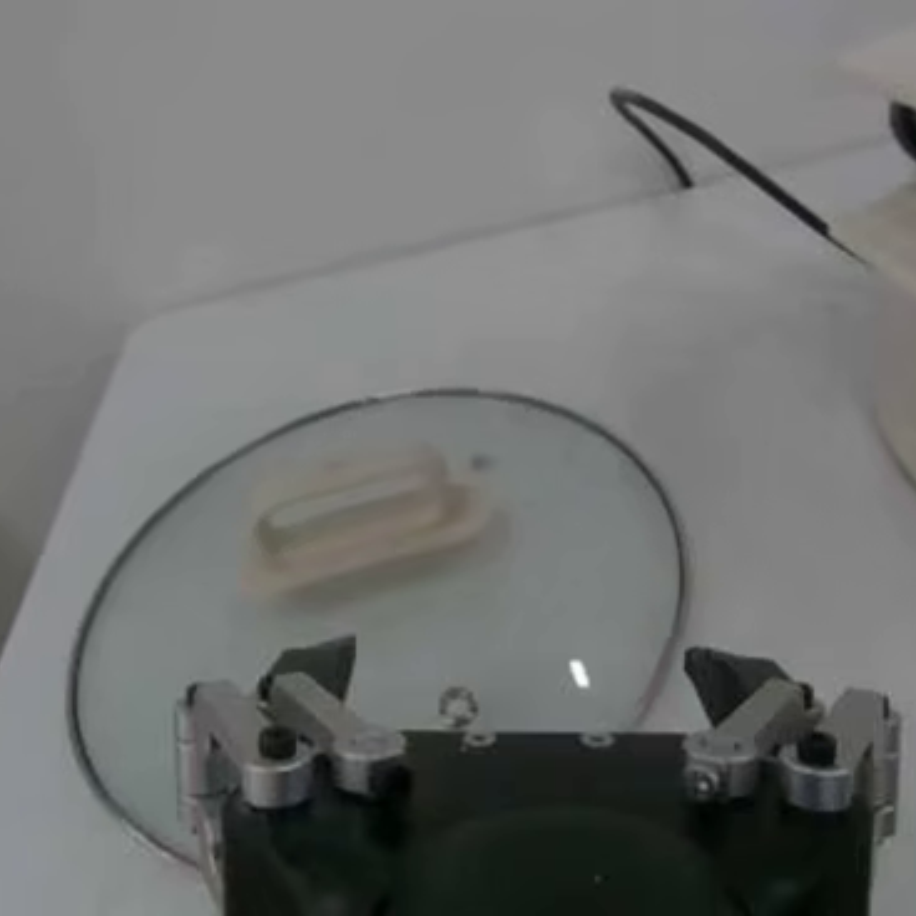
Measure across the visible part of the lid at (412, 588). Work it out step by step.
True size ~ 28.2 cm
Endpoints: (71, 691), (671, 510)
Size in the image = sqrt((671 - 71)**2 + (691 - 510)**2) = 627 px
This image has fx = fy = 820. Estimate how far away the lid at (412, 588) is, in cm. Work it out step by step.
Distance from the camera = focal length * true size / size in the image = 820 * 28.2 / 627 = 36.9 cm
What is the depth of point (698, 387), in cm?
45.5
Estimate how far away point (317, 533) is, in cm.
34.9
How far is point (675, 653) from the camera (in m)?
0.326
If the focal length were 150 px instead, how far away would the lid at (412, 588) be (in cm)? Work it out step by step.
Distance from the camera = focal length * true size / size in the image = 150 * 28.2 / 627 = 6.7 cm
